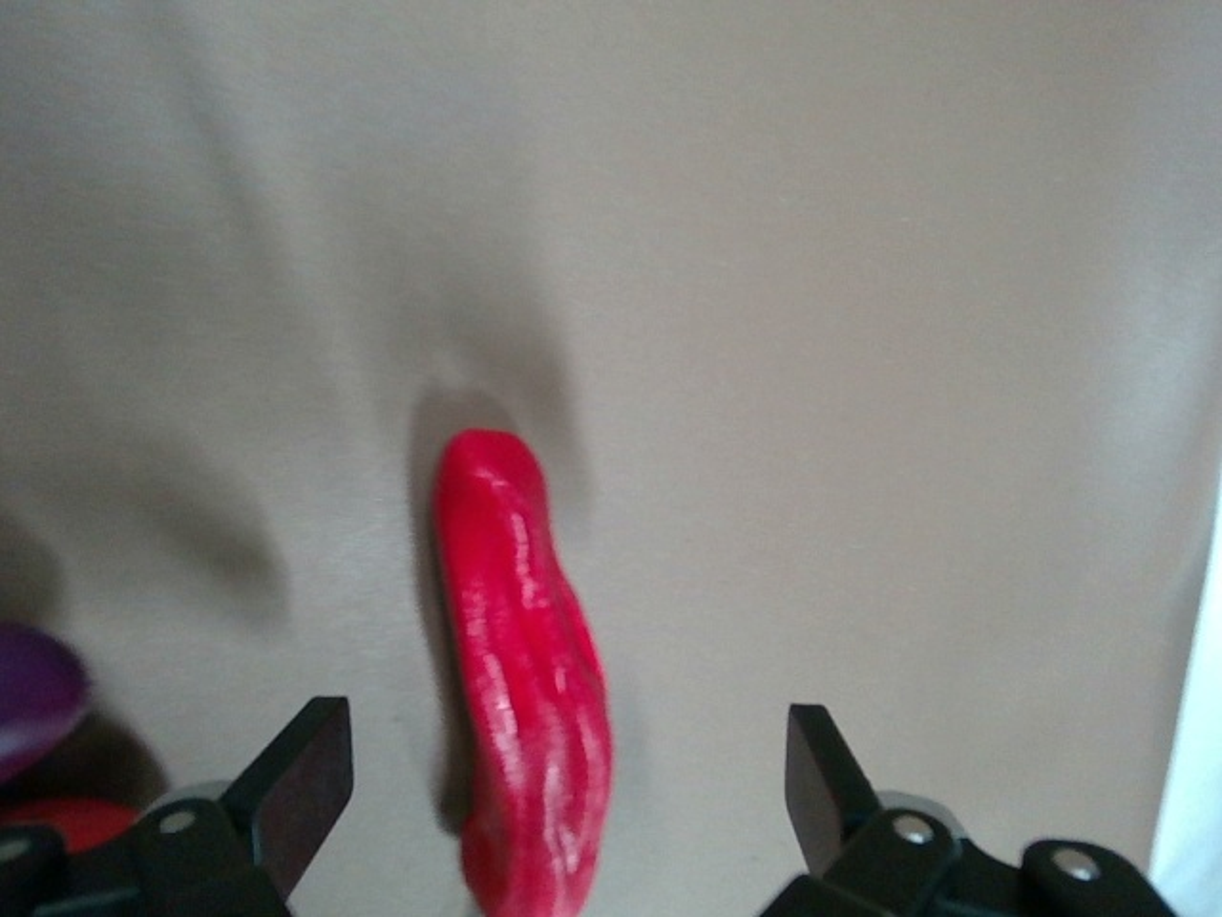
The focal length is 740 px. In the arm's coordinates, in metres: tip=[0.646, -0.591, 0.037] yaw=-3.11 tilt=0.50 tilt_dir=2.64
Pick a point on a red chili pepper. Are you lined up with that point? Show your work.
Red chili pepper: at (527, 658)
Going straight down, the gripper lands at: (548, 710)
Error right in the picture ≈ -0.003 m
Error up in the picture ≈ 0.013 m
Picture right, in the arm's axes = (cos(yaw), sin(yaw)) = (cos(-3.11), sin(-3.11)) = (-1.000, -0.032)
Picture up, in the arm's axes = (-sin(yaw), cos(yaw)) = (0.032, -1.000)
Move = error right * picture right + error up * picture up = -0.003 * (-1.000, -0.032) + 0.013 * (0.032, -1.000) = (0.003, -0.013) m
Target = tip + move = (0.646, -0.591) + (0.003, -0.013) = (0.649, -0.604) m
Distance to move = sqrt(0.003^2 + (-0.013)^2) = 0.013 m
Lined up (within 0.02 m)? 0.013 < 0.02, so yes
